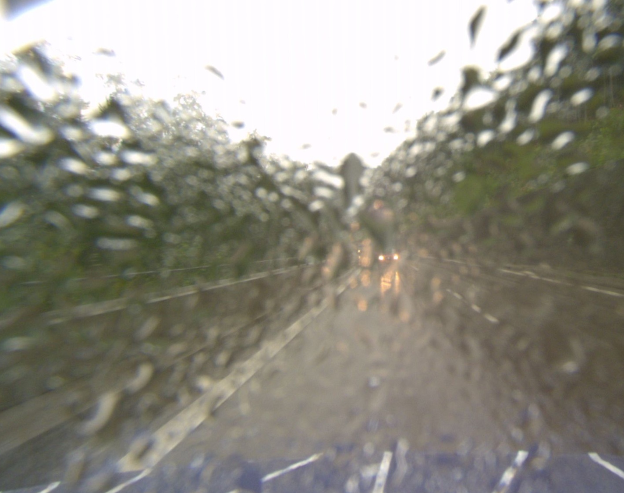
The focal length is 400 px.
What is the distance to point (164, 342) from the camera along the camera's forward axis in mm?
6756

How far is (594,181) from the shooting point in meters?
15.1

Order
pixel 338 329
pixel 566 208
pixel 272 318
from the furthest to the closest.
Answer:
pixel 566 208, pixel 272 318, pixel 338 329

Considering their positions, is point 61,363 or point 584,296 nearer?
point 61,363

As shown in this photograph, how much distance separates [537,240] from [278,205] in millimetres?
21946

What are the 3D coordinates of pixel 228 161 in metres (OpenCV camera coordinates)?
(-9.04, -9.81, 48.99)

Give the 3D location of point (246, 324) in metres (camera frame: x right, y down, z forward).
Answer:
(-1.29, 1.64, 8.84)

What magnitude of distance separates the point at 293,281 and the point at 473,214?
31475 mm

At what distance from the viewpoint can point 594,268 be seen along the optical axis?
519 inches

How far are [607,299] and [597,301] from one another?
50cm

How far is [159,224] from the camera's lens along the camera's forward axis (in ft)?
77.7

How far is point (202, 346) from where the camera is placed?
7.00m

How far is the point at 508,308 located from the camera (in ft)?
31.2

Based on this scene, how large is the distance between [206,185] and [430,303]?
1914 cm

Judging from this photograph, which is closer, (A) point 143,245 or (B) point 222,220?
(A) point 143,245

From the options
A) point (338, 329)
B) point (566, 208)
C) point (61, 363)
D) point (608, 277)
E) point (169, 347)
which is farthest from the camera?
point (566, 208)

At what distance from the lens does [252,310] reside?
1047 centimetres

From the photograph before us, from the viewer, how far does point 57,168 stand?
24549 mm

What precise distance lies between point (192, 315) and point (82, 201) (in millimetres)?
27596

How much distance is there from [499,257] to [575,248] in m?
10.00

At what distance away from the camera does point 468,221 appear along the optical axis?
38.8 meters

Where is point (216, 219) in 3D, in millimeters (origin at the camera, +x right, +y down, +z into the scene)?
(-5852, -1722, 27734)

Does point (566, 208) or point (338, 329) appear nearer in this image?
point (338, 329)
